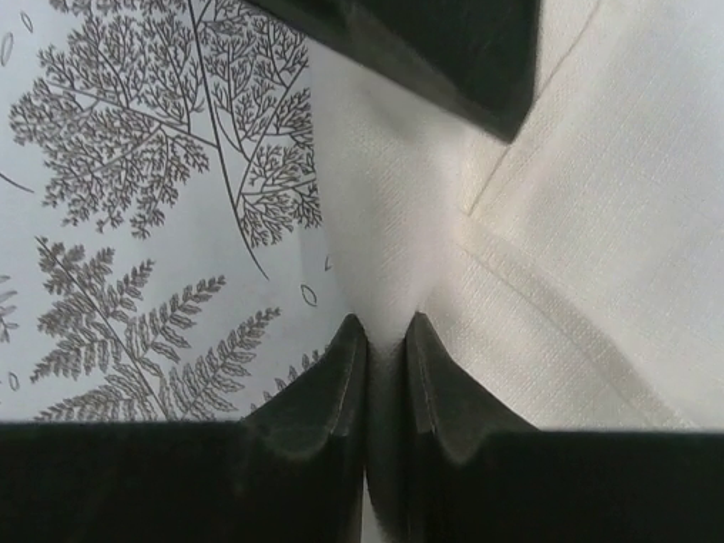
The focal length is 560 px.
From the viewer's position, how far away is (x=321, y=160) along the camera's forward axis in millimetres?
155

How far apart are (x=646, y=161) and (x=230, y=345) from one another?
128mm

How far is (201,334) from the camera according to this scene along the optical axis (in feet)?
0.53

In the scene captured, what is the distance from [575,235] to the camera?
0.15 metres

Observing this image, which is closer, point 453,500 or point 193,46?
point 453,500

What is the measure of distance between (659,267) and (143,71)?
156 millimetres

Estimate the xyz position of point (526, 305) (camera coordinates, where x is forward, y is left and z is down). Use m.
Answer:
(0.155, -0.046, 0.010)

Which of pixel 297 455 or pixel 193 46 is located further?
pixel 193 46

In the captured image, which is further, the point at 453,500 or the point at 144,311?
the point at 144,311

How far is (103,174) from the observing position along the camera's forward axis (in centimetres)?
16.2

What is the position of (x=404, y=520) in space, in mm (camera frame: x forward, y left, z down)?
(125, -9, 56)

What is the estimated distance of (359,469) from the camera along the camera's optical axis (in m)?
0.11

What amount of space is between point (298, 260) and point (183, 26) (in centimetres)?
7.4

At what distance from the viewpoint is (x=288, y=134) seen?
0.16 m

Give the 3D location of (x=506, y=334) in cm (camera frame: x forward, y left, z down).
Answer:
(15.5, -4.1, 1.8)

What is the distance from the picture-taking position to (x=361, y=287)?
0.15 meters

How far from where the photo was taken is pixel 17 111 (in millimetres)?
163

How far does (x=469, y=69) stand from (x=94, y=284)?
0.399 ft

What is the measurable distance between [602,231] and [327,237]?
77mm

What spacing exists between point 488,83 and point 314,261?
7.5cm

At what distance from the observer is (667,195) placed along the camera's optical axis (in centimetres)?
15.1
